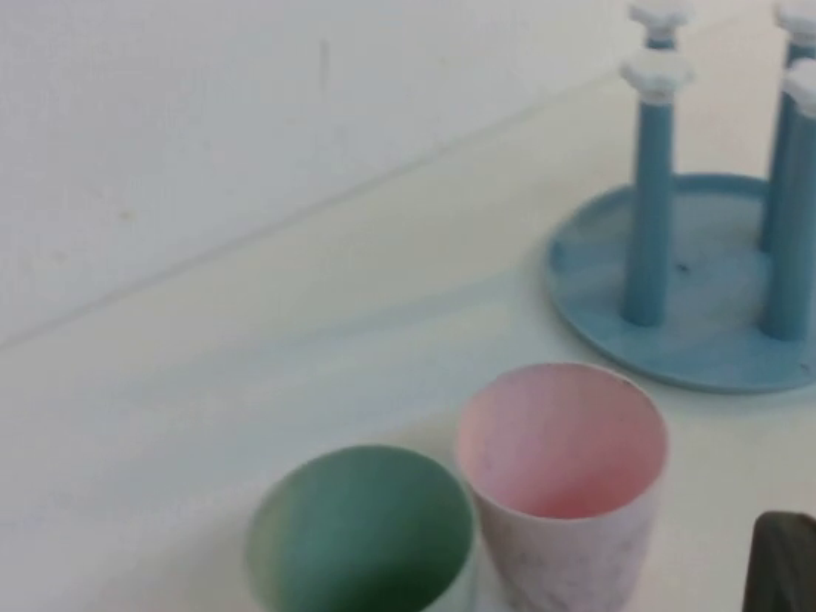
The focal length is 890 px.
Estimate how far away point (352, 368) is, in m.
0.48
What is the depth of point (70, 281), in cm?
52.0
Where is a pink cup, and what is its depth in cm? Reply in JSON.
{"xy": [563, 442], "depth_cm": 35.9}
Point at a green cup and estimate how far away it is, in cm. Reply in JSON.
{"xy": [362, 565], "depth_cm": 34.7}
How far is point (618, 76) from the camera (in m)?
0.69
